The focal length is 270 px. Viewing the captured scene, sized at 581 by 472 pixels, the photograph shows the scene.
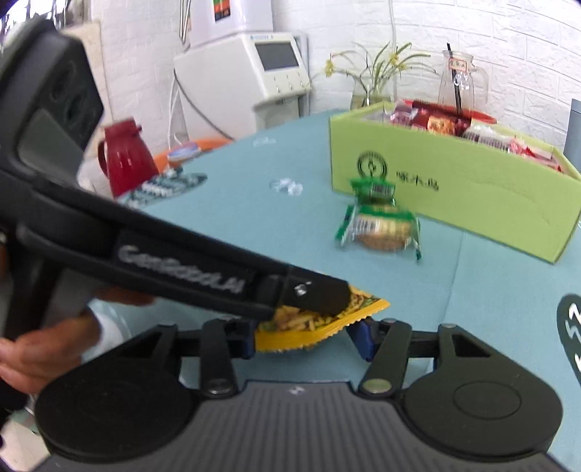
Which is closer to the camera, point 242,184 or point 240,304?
point 240,304

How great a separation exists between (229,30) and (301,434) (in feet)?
2.868

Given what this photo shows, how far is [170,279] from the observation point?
6.0 cm

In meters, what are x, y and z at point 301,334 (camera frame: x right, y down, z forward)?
(0.001, 0.041, 0.114)

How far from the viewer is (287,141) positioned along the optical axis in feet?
1.654

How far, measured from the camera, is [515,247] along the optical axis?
0.206 metres

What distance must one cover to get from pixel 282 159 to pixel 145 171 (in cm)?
34.0

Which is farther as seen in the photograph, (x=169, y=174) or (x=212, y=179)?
(x=169, y=174)

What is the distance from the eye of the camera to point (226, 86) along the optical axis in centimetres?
69.6

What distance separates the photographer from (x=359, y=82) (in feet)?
1.913

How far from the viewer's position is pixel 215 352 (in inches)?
2.85

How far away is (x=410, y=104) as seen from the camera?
27.1 cm

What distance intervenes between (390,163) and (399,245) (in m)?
0.089

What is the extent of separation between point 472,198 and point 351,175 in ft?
0.440

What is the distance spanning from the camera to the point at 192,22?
634 mm

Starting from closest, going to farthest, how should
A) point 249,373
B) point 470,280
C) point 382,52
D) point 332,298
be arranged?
point 332,298 < point 249,373 < point 470,280 < point 382,52

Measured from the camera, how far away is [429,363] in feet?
0.453

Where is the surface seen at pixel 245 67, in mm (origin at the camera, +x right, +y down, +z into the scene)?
(-150, -474, 619)

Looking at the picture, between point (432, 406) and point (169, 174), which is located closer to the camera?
point (432, 406)

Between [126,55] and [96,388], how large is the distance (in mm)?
1108

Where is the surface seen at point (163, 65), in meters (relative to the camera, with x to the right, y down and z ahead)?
(-0.535, -0.687, 0.795)

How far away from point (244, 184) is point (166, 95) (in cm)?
84.9

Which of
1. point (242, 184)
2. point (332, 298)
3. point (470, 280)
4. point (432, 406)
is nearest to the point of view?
point (432, 406)
